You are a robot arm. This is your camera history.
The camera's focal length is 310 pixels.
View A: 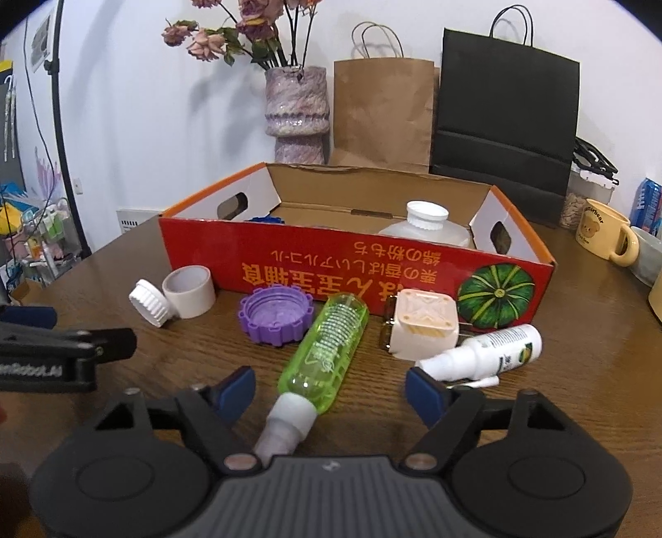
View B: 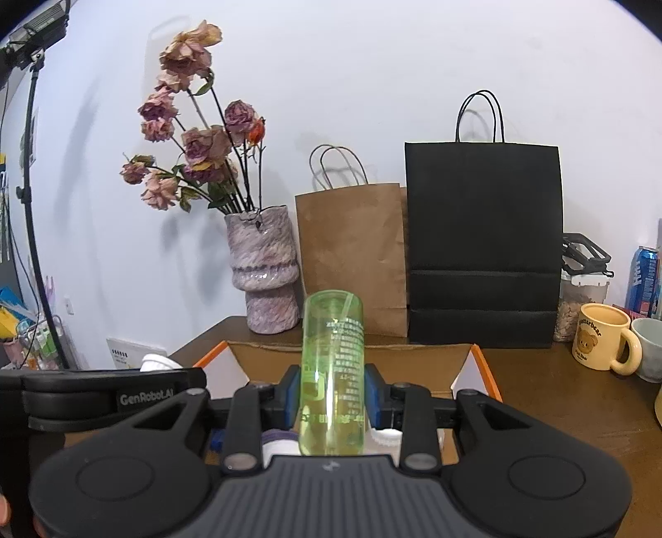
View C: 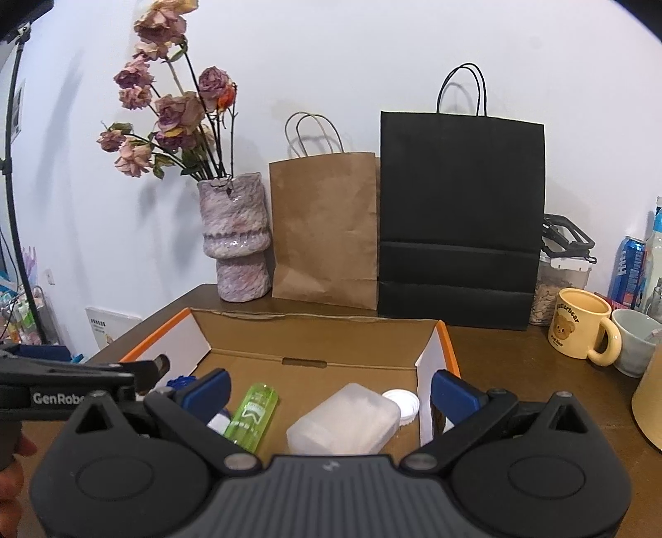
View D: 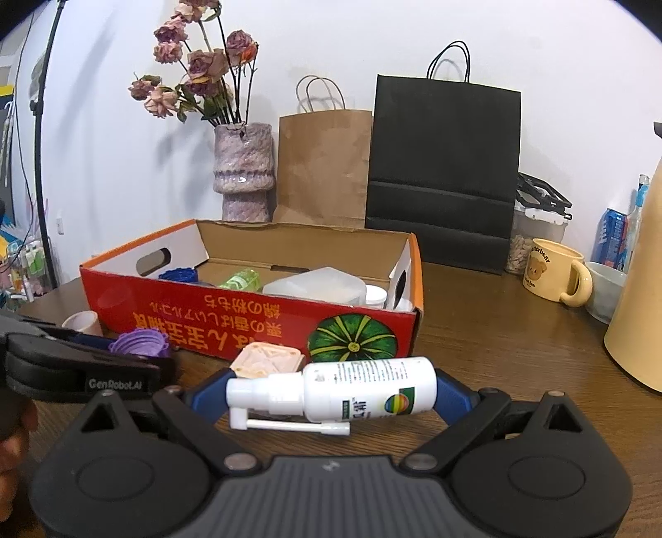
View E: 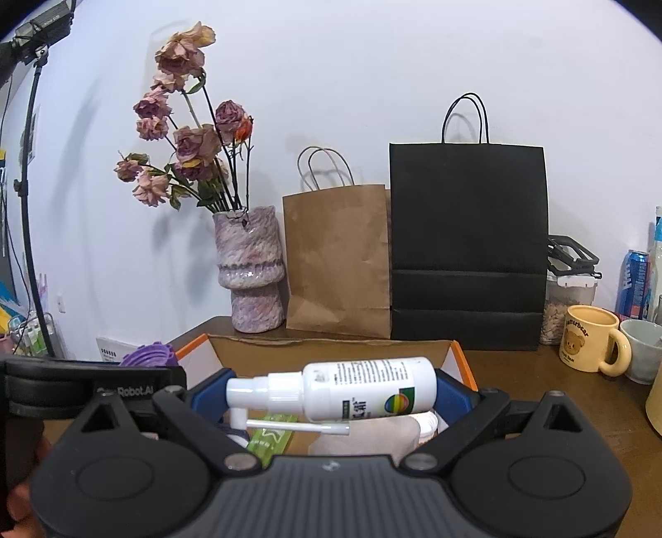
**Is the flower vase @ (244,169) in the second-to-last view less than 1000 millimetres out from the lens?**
Yes

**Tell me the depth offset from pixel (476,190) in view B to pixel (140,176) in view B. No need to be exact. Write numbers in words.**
One hundred thirty-four millimetres

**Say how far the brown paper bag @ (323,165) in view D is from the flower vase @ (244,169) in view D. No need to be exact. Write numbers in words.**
One hundred sixty millimetres

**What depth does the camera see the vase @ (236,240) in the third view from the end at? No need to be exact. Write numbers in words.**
Five hundred thirty-three millimetres

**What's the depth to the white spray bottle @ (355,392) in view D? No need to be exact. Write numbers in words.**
One hundred twenty-one millimetres

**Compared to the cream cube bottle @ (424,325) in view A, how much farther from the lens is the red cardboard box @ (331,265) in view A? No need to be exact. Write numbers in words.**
Thirty-seven millimetres

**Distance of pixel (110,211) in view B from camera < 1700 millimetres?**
Yes

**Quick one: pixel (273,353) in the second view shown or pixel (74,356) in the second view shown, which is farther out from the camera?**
Pixel (74,356) in the second view shown

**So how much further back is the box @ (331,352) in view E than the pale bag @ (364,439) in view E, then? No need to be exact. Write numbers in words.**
One hundred forty-six millimetres

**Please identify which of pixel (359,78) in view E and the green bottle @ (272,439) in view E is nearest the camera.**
The green bottle @ (272,439) in view E

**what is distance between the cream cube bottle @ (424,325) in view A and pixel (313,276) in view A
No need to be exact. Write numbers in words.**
Ninety-three millimetres

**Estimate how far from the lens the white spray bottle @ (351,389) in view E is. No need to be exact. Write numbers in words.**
One hundred twenty-one millimetres

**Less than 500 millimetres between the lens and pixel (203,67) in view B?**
Yes

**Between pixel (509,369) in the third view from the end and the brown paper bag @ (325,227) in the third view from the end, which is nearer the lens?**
Pixel (509,369) in the third view from the end

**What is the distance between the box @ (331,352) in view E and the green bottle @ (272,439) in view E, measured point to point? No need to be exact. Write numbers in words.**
One hundred forty-five millimetres

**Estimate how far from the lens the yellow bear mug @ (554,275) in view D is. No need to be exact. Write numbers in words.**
Three hundred seventy-seven millimetres

